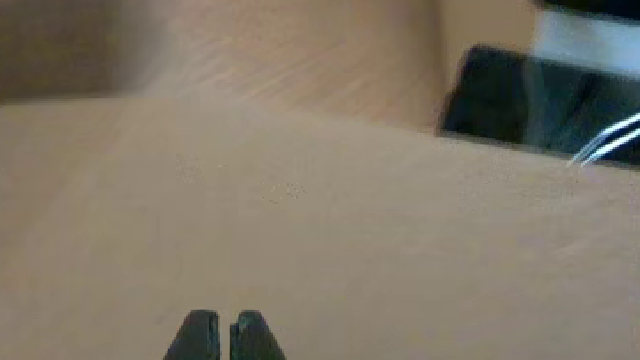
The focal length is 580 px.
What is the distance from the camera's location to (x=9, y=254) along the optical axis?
0.503 ft

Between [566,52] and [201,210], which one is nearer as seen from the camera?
[201,210]

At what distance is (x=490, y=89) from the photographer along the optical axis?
0.242 metres

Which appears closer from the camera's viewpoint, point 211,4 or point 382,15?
point 211,4

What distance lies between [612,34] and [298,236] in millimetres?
147

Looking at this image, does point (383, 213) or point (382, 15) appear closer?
point (383, 213)

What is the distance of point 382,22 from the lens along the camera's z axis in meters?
0.647

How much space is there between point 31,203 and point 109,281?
50mm

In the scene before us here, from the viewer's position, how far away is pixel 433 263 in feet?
0.441

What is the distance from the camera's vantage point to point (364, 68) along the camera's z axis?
60.6cm

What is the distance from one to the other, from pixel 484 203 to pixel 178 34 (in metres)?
0.248

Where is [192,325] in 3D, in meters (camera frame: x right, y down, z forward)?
(-0.019, 0.022, 0.086)

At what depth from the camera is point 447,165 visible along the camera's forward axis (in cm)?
15.7

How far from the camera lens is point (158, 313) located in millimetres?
131

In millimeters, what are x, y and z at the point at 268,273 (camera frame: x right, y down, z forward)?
(-12, 22, 135)

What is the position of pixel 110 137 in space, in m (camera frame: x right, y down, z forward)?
(-0.070, -0.014, 0.185)

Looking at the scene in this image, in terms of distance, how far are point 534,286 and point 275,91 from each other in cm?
34.0

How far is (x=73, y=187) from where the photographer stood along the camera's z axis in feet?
0.556

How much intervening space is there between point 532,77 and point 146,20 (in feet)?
0.678

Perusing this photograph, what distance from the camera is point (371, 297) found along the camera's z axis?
12.8cm

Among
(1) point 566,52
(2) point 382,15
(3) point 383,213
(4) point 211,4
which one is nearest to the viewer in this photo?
(3) point 383,213

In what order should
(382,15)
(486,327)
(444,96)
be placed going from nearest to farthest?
(486,327), (382,15), (444,96)

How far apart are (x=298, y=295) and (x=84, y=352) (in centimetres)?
5.0
